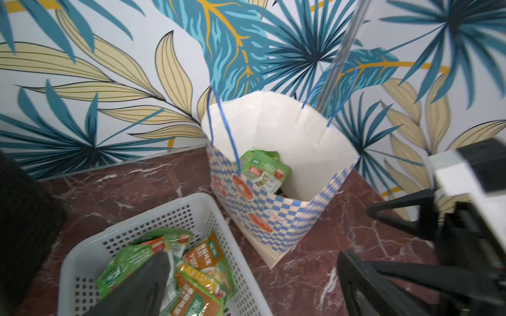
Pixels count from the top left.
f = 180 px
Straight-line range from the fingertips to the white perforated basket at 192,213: 14.6 inches.
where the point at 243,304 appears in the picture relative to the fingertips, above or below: Below.
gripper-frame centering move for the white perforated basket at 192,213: 5.7 inches left and 8.6 inches down.
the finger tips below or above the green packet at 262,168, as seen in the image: Below.
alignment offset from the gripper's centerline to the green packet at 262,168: 1.2 inches right and 7.0 inches down.
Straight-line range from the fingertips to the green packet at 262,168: 17.1 inches.
